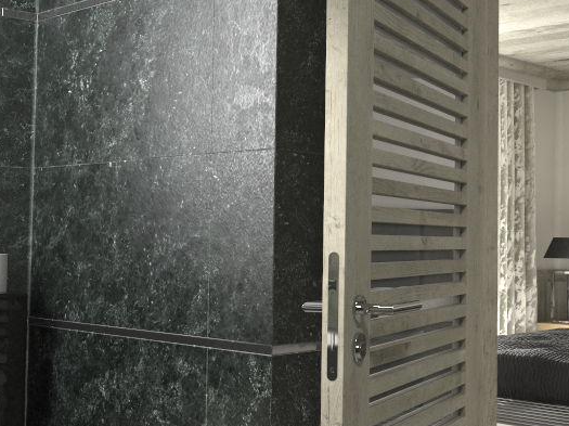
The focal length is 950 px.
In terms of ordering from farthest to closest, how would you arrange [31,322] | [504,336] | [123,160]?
[504,336] > [31,322] > [123,160]

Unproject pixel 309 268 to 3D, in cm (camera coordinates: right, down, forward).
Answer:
(7, 16, 277)

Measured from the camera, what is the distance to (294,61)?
2736 millimetres

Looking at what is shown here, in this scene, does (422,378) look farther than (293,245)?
No

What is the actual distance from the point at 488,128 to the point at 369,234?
1.05 meters

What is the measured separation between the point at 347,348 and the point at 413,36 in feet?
2.73

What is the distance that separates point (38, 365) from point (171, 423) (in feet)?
2.67

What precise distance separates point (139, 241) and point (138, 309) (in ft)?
0.72

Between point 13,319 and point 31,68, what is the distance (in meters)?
0.94

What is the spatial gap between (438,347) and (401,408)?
0.35 meters

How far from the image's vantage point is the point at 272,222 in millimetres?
2686

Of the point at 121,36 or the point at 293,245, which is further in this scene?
the point at 121,36

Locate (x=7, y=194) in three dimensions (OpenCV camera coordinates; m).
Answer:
(-0.99, -0.07, 3.64)

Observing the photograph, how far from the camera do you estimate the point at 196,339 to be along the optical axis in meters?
2.93

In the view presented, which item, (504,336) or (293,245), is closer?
(293,245)

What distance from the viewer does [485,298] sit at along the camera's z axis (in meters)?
2.93

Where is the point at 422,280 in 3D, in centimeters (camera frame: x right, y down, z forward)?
(36, 18, 248)

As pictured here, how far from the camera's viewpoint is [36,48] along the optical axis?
146 inches

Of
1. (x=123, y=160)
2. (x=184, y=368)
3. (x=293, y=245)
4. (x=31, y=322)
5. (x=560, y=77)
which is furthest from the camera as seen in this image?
(x=560, y=77)

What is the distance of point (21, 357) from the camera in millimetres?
3413

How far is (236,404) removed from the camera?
2.78m

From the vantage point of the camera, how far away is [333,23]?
203 cm

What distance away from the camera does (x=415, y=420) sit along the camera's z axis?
2376 mm
